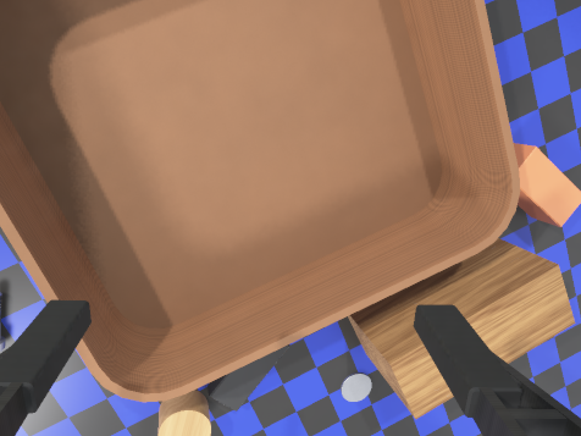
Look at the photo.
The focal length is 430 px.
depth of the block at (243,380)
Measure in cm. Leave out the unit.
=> 30.3
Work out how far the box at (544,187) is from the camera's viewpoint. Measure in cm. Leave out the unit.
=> 30.7
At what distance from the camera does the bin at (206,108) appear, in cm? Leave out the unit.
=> 25.4
